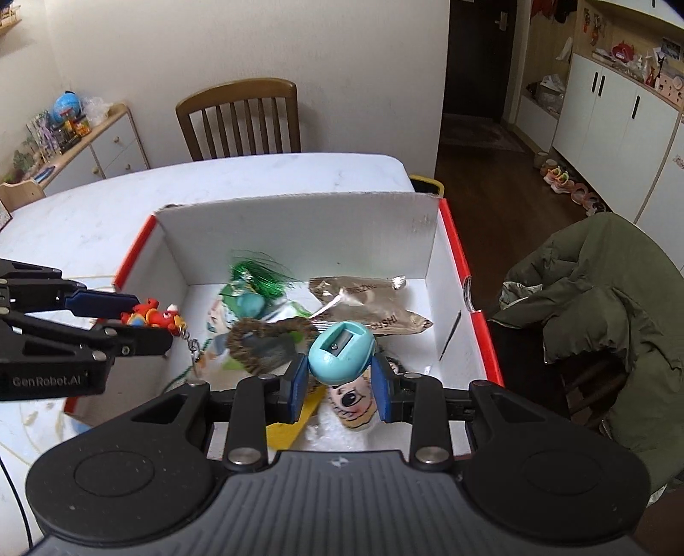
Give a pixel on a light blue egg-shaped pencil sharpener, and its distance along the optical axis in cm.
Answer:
[341, 352], 13.2 cm

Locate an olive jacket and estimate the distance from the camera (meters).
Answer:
(599, 300), 0.410 meters

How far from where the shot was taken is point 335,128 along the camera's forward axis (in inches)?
45.75

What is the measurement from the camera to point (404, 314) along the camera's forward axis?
24.9 centimetres

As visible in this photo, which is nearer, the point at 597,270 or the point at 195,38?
the point at 597,270

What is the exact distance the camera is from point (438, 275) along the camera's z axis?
0.924 ft

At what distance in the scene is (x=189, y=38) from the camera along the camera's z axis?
817 millimetres

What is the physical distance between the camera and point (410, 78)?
991 mm

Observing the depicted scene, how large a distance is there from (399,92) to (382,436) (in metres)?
1.19

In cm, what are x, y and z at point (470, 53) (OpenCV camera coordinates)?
(110.3, -195.0, 200.5)

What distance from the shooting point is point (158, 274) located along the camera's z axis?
28.4cm

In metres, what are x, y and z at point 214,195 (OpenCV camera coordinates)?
(-0.201, -0.146, 0.476)

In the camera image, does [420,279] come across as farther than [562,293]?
No

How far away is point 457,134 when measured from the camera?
88.78 inches

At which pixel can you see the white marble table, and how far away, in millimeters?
[94,214], 489 millimeters

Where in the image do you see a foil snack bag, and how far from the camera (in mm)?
(364,308), 247 mm

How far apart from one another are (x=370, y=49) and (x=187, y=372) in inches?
45.05

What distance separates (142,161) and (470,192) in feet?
5.78

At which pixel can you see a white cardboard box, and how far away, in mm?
[299,231], 299 mm

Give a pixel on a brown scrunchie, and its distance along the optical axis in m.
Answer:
[261, 342], 0.233 m

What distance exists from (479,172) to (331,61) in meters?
1.36

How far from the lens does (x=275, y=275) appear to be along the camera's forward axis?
33.9 centimetres
